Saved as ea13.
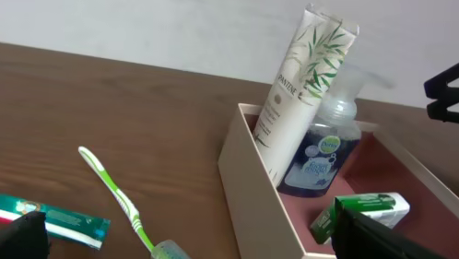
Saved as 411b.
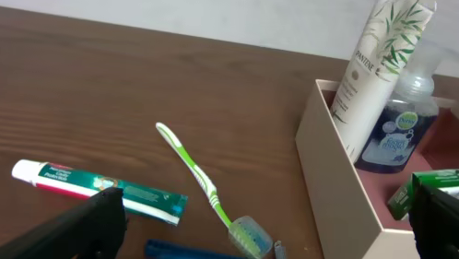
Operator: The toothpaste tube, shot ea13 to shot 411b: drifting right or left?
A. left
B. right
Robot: B.
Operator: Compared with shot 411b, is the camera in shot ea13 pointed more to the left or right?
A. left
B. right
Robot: B.
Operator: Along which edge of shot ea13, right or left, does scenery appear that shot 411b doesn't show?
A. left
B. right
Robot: B.
